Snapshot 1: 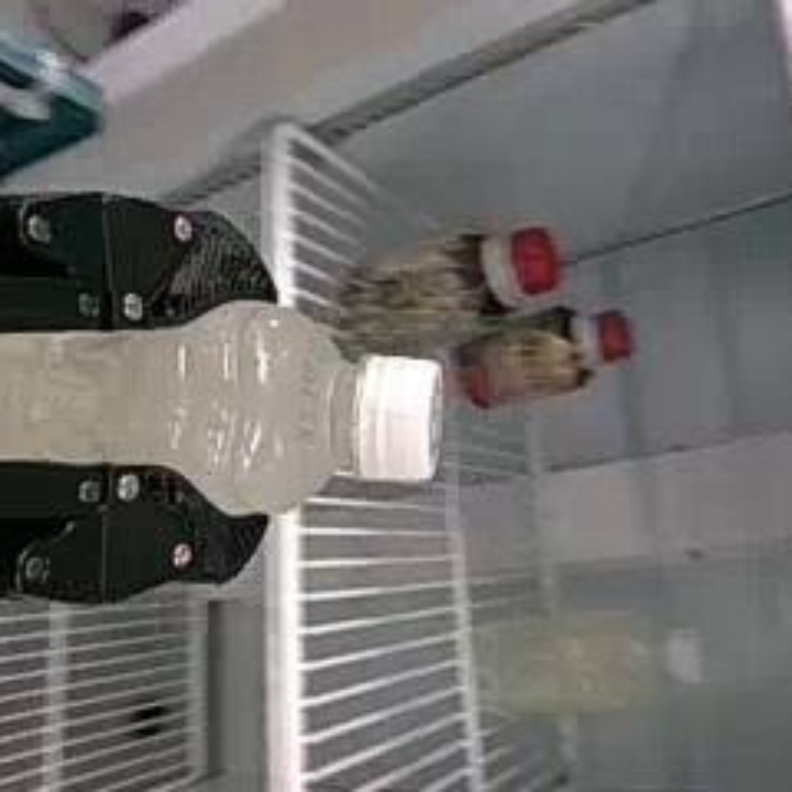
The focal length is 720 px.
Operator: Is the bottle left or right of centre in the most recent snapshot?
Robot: Right.
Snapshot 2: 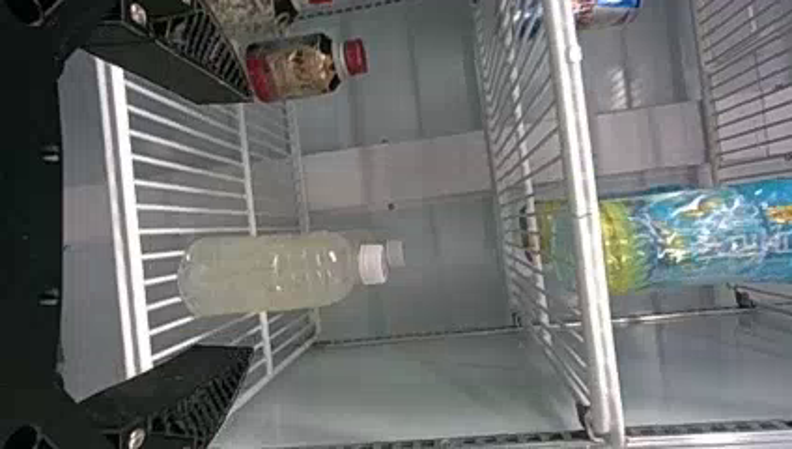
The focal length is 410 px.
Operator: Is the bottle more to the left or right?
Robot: Left.
